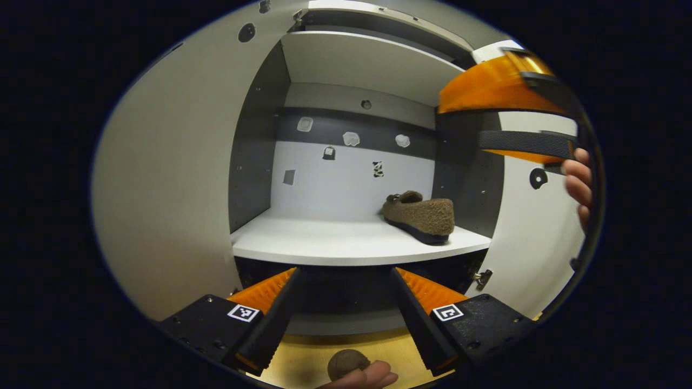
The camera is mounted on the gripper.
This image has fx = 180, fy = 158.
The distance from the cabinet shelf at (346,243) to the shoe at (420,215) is 13.3 cm.
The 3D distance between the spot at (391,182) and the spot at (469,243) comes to 29.3 cm.
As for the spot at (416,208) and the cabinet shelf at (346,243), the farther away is the spot at (416,208).
